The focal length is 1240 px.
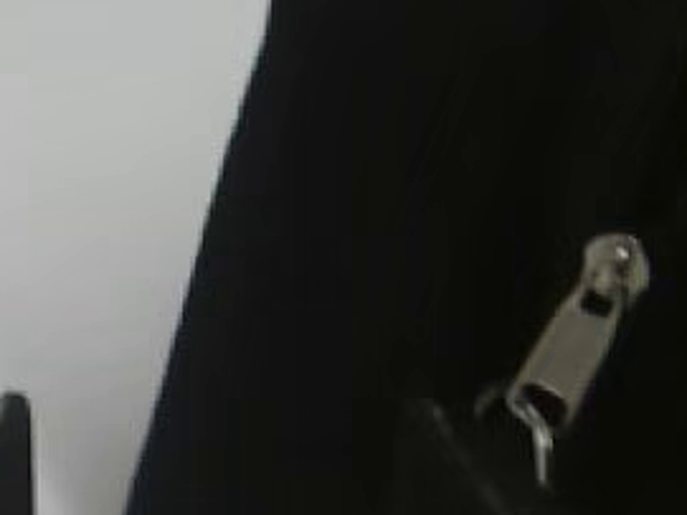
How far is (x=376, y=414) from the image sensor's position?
7.94 inches

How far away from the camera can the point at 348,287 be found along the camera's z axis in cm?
19.7

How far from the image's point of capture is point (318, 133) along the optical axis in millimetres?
189

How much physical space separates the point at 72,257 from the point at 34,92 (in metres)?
0.08

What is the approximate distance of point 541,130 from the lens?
166mm

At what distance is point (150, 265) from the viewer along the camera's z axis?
0.34 meters

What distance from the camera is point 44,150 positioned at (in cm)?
37.4

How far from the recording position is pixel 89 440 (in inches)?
11.48

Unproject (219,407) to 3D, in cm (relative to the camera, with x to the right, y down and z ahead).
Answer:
(-2.2, 2.7, 22.3)

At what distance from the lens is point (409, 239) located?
0.19 m

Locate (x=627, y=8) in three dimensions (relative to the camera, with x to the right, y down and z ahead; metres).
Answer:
(0.034, -0.030, 0.153)

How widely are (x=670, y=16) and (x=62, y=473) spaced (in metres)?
0.18

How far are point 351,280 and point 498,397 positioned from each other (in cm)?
2.9

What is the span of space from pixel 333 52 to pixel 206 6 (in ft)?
0.93

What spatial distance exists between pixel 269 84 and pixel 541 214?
4.8 centimetres

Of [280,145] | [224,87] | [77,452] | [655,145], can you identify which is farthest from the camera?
[224,87]

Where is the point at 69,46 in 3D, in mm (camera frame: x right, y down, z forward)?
(-95, -73, 421)

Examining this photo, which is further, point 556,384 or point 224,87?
point 224,87

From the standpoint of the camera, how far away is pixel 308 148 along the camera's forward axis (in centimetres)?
19.1

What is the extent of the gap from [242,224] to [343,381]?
30 millimetres

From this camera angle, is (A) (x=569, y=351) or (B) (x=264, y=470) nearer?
(A) (x=569, y=351)

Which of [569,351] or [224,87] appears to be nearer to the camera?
[569,351]

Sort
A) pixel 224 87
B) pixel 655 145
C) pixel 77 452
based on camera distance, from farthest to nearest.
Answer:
1. pixel 224 87
2. pixel 77 452
3. pixel 655 145
